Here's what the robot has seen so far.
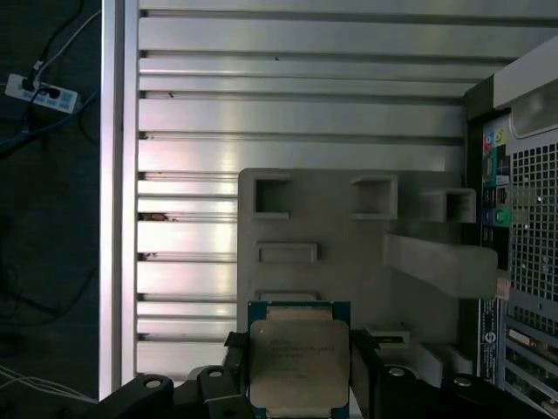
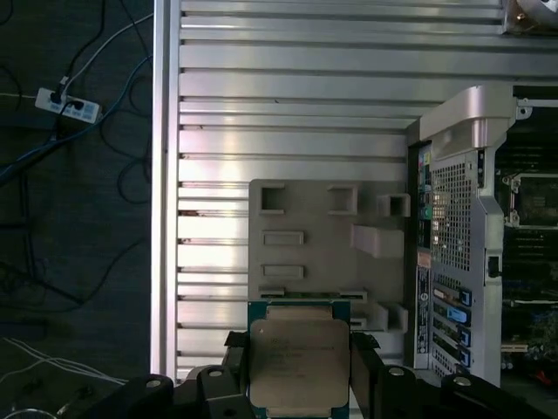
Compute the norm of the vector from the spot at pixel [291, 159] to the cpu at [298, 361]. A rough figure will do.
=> 37cm.
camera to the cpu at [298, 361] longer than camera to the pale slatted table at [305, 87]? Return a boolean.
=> False
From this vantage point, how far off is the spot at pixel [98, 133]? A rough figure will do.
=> 129cm.
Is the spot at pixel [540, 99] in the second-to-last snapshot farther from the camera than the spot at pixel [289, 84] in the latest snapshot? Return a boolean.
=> False
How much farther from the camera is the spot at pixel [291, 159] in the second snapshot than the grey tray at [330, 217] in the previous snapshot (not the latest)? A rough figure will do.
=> 15cm.
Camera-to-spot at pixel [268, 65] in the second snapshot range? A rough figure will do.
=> 48cm.
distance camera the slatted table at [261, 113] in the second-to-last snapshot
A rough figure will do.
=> 34cm.
